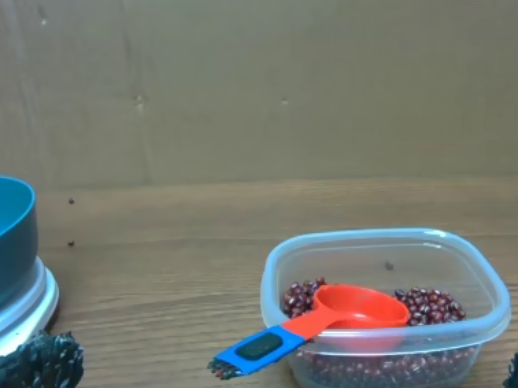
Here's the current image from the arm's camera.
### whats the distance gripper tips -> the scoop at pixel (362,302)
The fingertips are 22.8 cm from the scoop at pixel (362,302).

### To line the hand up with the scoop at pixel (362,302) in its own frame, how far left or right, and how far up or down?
To center the scoop at pixel (362,302) on the tool axis, the gripper moves 4.4 cm right and 12.7 cm down.

